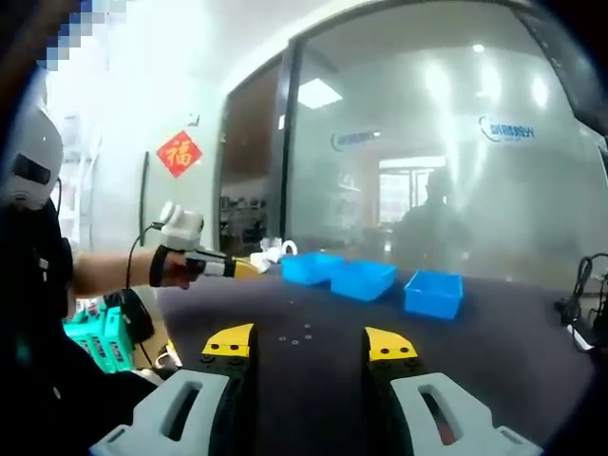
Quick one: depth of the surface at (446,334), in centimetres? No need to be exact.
24 cm
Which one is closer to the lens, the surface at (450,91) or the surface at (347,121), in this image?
the surface at (450,91)
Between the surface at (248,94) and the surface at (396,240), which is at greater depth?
the surface at (248,94)
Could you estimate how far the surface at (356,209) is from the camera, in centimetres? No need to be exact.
80 cm
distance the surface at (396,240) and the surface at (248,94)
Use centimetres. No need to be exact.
170 cm
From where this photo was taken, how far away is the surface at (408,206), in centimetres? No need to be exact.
67 cm
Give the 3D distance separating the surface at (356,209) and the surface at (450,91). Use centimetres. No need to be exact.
65 cm
